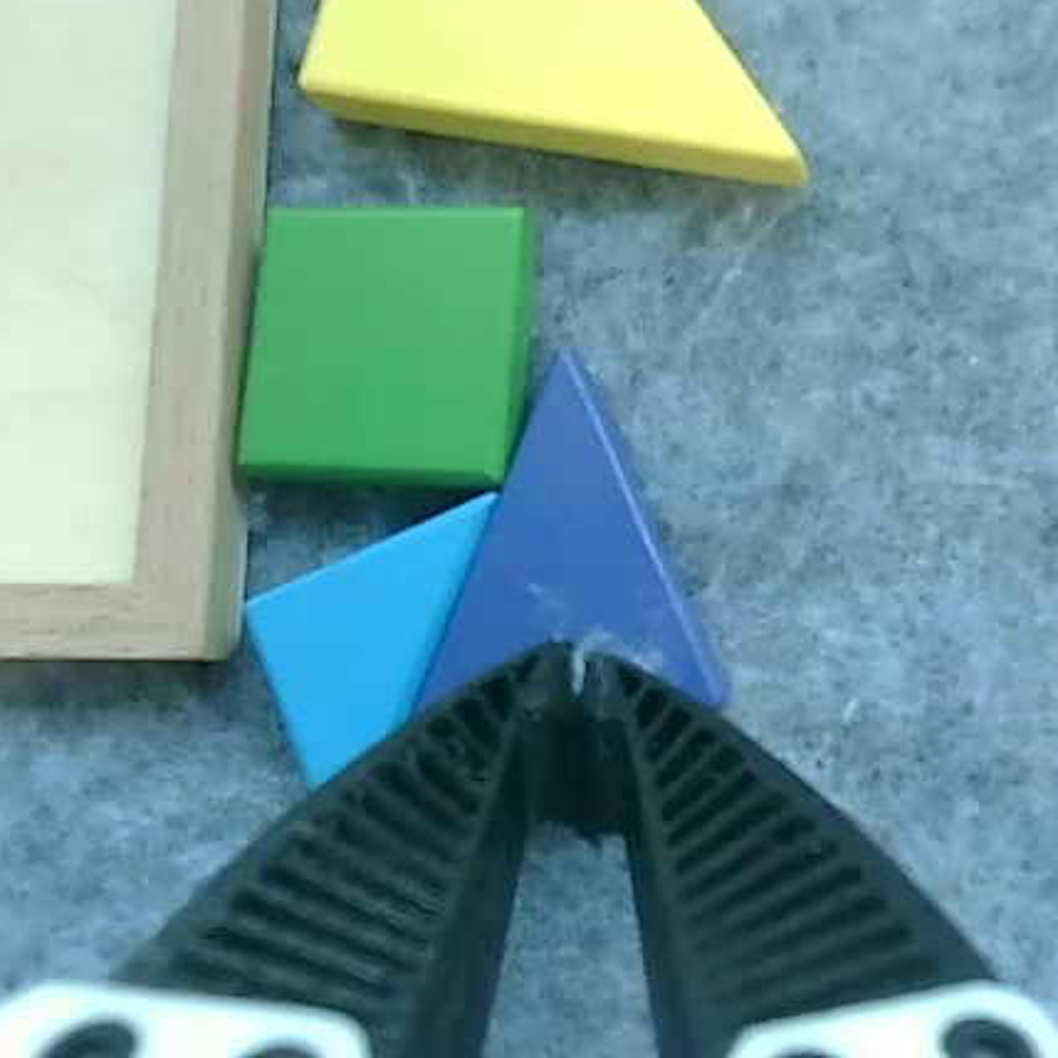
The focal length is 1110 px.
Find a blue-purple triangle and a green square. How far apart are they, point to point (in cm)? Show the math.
Blue-purple triangle: pixel (569, 564), depth ≈ 12.9 cm
Green square: pixel (389, 352), depth ≈ 13.7 cm
Offset across the image ≈ 3.4 cm
Depth offset = 13.7 - 12.9 = 0.8 cm
Total distance = √(offset across the image² + depth offset²) = √(3.4² + 0.8²) = 3.5 cm
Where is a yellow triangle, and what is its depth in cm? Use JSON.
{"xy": [505, 6], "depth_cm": 14.1}
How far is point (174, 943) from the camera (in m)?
0.081
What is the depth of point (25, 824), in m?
0.144
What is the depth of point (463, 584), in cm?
13.1
